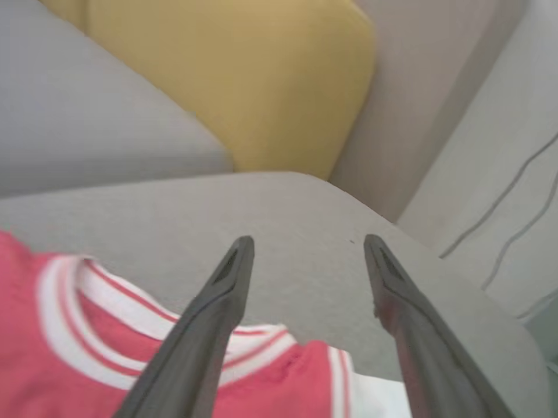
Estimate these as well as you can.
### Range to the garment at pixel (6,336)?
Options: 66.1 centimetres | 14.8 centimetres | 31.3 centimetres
14.8 centimetres

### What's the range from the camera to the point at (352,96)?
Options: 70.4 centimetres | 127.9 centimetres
70.4 centimetres

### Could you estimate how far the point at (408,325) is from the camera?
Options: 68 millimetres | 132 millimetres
68 millimetres

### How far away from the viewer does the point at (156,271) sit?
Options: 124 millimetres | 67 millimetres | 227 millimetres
227 millimetres

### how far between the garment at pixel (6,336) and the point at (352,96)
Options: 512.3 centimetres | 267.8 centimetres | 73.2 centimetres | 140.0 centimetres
73.2 centimetres

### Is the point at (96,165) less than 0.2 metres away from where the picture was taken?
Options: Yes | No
No

